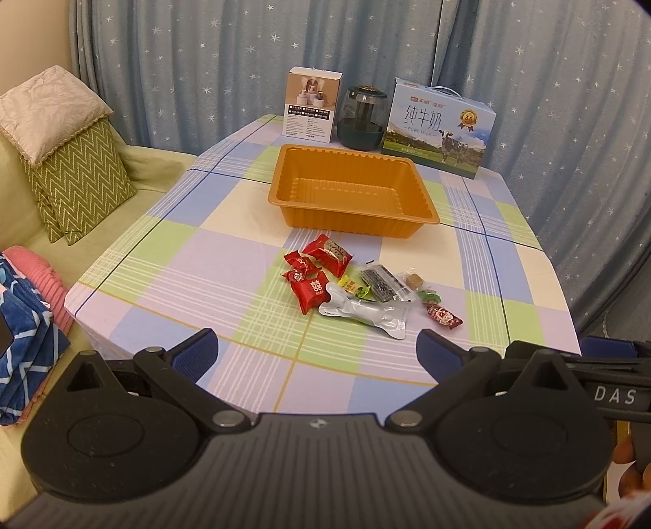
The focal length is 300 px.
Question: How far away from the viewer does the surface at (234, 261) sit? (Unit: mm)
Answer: 430 millimetres

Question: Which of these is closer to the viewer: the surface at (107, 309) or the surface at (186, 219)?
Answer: the surface at (107, 309)

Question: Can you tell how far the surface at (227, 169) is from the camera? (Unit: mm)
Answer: 618 millimetres

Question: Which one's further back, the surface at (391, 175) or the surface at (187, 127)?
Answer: the surface at (187, 127)

